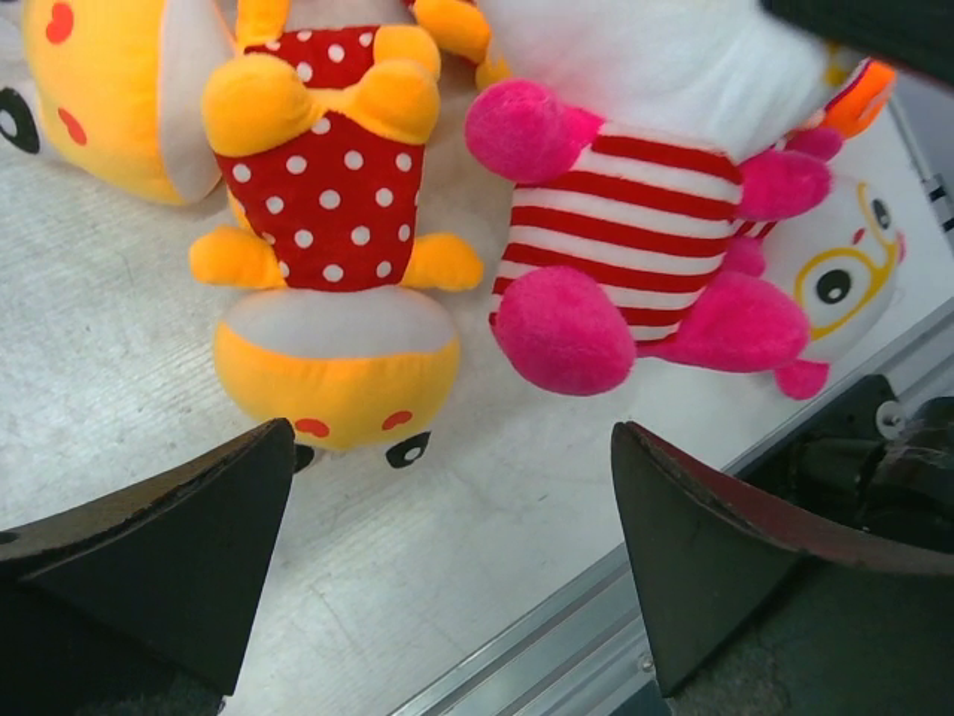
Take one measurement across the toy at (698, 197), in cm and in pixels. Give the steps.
Real span ~ 10.5 cm
Endpoints: (515, 197), (823, 197)
Apparent span = 823 - 515 = 308 px
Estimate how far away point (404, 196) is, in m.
0.267
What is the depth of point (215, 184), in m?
0.305
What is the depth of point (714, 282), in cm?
20.3
